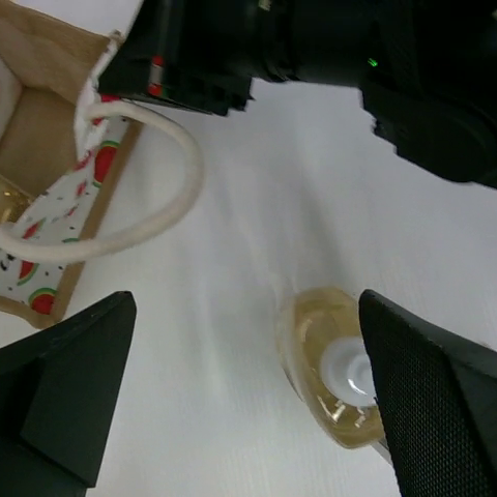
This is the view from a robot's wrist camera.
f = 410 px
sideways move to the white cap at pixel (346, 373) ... 4.5 centimeters to the right.
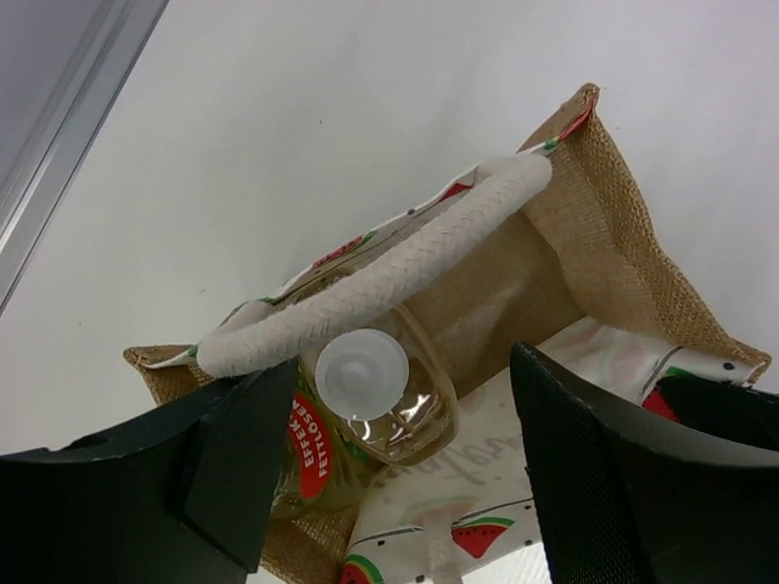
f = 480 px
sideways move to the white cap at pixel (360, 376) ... 1.2 centimeters to the left.
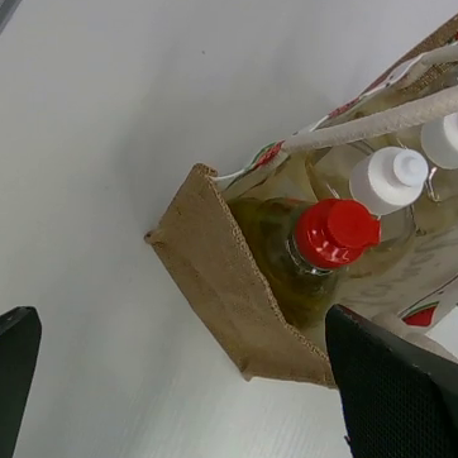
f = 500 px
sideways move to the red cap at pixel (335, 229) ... 6.6 centimeters to the right.
